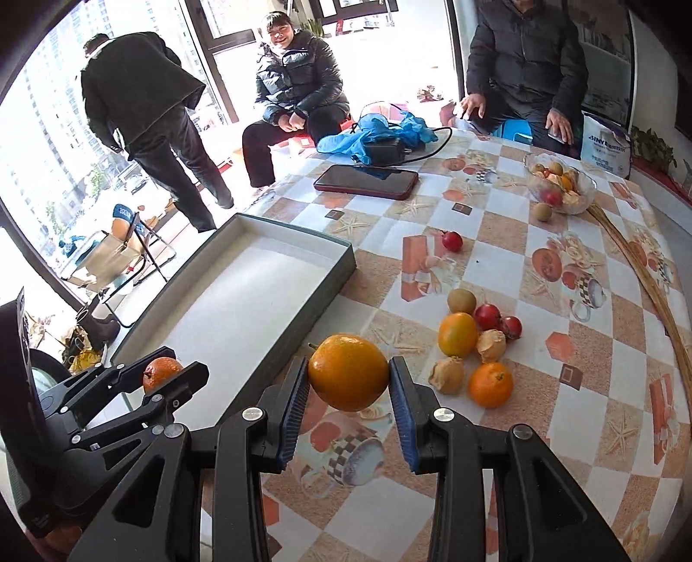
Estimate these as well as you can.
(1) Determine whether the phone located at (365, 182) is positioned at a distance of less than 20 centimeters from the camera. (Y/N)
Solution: N
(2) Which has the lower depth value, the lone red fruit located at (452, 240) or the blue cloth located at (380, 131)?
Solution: lone red fruit
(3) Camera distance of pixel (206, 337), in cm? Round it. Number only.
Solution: 27
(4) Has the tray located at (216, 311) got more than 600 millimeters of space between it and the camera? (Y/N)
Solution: N
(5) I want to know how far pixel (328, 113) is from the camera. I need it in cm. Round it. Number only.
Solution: 107
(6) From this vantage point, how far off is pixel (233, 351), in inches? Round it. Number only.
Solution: 10
